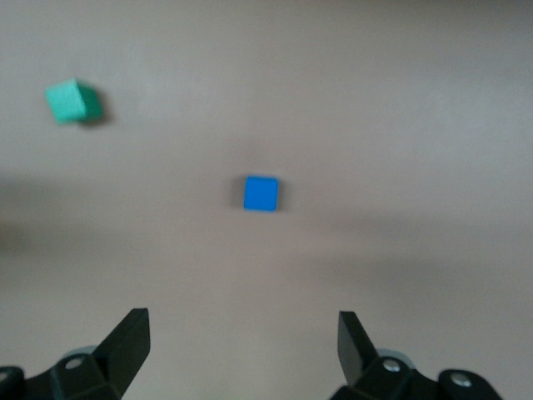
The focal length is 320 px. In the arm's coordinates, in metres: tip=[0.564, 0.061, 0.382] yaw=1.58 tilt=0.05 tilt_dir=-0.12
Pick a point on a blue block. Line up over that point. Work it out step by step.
Blue block: at (261, 192)
Going straight down, the gripper lands at: (260, 203)
Error right in the image ~ 0.001 m
Error up in the image ~ 0.017 m
Image right, in the arm's axes = (cos(yaw), sin(yaw)) = (cos(1.58), sin(1.58)) = (-0.009, 1.000)
Image up, in the arm's axes = (-sin(yaw), cos(yaw)) = (-1.000, -0.009)
Move = error right * image right + error up * image up = 0.001 * (-0.009, 1.000) + 0.017 * (-1.000, -0.009) = (-0.017, 0.001) m
Target = tip + move = (0.564, 0.061) + (-0.017, 0.001) = (0.547, 0.062) m
Distance to move = sqrt((-0.017)**2 + 0.001**2) = 0.017 m
Lined up to begin with (within 0.02 m)? 0.017 < 0.02, so yes
